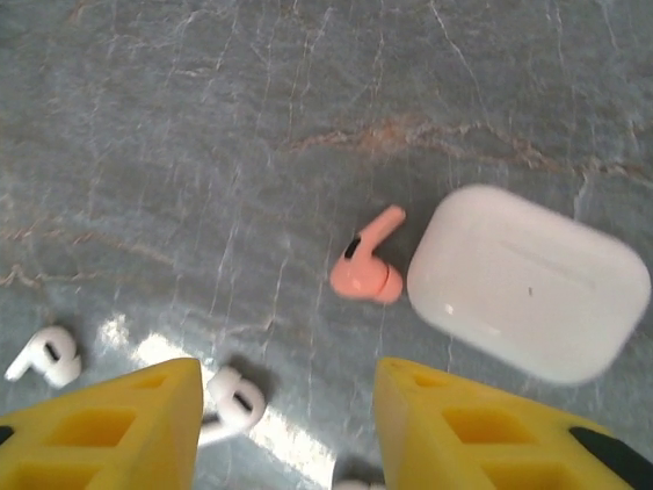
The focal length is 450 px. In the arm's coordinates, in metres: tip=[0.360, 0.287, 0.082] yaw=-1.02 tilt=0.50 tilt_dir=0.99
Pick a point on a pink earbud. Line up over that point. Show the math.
Pink earbud: at (360, 275)
Where the gripper would land: (329, 311)
Offset right in the picture ~ 0.011 m
Offset up in the picture ~ 0.014 m
Picture right, in the arm's axes = (cos(yaw), sin(yaw)) = (cos(-1.02), sin(-1.02)) = (0.523, -0.852)
Picture up, in the arm's axes = (-sin(yaw), cos(yaw)) = (0.852, 0.523)
Move = offset right * picture right + offset up * picture up = 0.011 * (0.523, -0.852) + 0.014 * (0.852, 0.523) = (0.018, -0.002) m
Goal = tip + move = (0.360, 0.287) + (0.018, -0.002) = (0.378, 0.285) m
Length of the move = sqrt(0.018**2 + (-0.002)**2) = 0.018 m
Lined up before the move (within 0.02 m)? 0.018 < 0.02, so yes
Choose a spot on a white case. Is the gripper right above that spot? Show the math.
White case: at (525, 283)
Where the gripper would land: (329, 311)
Offset right in the picture ~ 0.057 m
Offset up in the picture ~ 0.014 m
Picture right, in the arm's axes = (cos(yaw), sin(yaw)) = (cos(-1.02), sin(-1.02)) = (0.523, -0.852)
Picture up, in the arm's axes = (-sin(yaw), cos(yaw)) = (0.852, 0.523)
Move = offset right * picture right + offset up * picture up = 0.057 * (0.523, -0.852) + 0.014 * (0.852, 0.523) = (0.042, -0.041) m
Goal = tip + move = (0.360, 0.287) + (0.042, -0.041) = (0.402, 0.246) m
Length of the move = sqrt(0.042**2 + (-0.041)**2) = 0.059 m
Lined up (within 0.02 m)? 0.059 >= 0.02, so no
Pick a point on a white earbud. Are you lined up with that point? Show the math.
White earbud: at (48, 353)
Where the gripper would land: (329, 311)
Offset right in the picture ~ -0.099 m
Offset up in the picture ~ -0.018 m
Picture right, in the arm's axes = (cos(yaw), sin(yaw)) = (cos(-1.02), sin(-1.02)) = (0.523, -0.852)
Picture up, in the arm's axes = (-sin(yaw), cos(yaw)) = (0.852, 0.523)
Move = offset right * picture right + offset up * picture up = -0.099 * (0.523, -0.852) + (-0.018) * (0.852, 0.523) = (-0.067, 0.075) m
Goal = tip + move = (0.360, 0.287) + (-0.067, 0.075) = (0.293, 0.362) m
Length of the move = sqrt((-0.067)**2 + 0.075**2) = 0.101 m
Lined up (within 0.02 m)? 0.101 >= 0.02, so no
